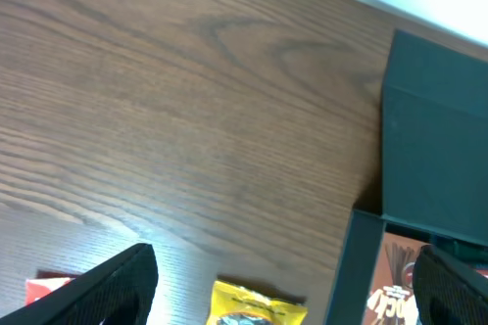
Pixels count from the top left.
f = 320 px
Left/right offset of the yellow snack bag at [242, 306] with respect to the end effector?
A: 4.4 cm left B: 4.4 cm right
A
Advance the TCP 30 cm along its approach direction: would it remain short of the yellow snack bag at [242, 306]?
A: Yes B: No
B
Give the vertical distance between the gripper's pointing direction and the yellow snack bag at [242, 306] in the hand-mounted camera view.
A: 23.8 cm up B: 23.8 cm down
B
